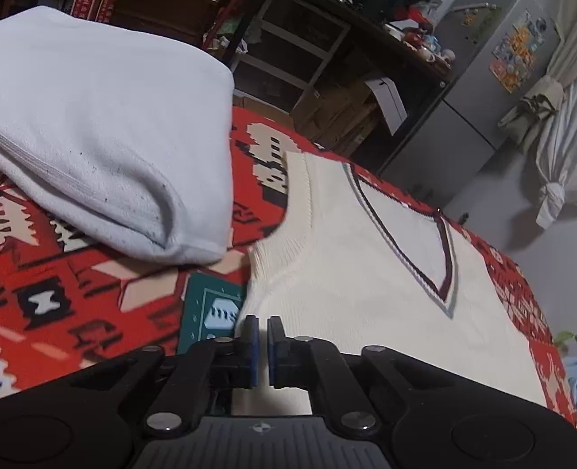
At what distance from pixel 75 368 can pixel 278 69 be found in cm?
182.9

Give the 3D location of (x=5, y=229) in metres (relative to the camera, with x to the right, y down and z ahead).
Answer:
(-0.149, -0.005, 0.126)

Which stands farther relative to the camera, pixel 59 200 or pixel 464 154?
pixel 464 154

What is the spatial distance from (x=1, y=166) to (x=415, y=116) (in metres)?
1.70

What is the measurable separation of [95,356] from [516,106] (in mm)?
1877

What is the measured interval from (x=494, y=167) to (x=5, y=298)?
2.07 meters

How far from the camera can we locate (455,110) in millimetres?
1425

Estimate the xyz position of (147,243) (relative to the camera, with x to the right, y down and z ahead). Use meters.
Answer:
(-0.071, 0.004, 0.155)

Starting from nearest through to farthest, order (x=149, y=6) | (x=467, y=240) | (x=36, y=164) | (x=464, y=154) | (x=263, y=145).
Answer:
(x=36, y=164), (x=263, y=145), (x=467, y=240), (x=149, y=6), (x=464, y=154)

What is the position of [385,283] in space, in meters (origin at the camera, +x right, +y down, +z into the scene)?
(0.083, 0.041, 0.270)

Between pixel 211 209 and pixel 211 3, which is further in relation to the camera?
pixel 211 3

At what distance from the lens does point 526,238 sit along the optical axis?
1342mm

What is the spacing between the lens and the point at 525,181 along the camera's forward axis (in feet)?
4.61

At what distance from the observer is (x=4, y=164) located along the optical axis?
13.3 centimetres

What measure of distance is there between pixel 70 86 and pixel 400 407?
25.1 centimetres

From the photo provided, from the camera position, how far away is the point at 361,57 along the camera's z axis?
1.54 m

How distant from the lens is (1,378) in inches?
3.37

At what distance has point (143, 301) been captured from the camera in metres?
0.15

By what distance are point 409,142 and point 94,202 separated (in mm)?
1659

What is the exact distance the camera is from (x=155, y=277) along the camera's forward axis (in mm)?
165

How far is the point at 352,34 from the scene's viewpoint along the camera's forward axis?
1516mm

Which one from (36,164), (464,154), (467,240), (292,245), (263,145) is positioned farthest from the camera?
(464,154)
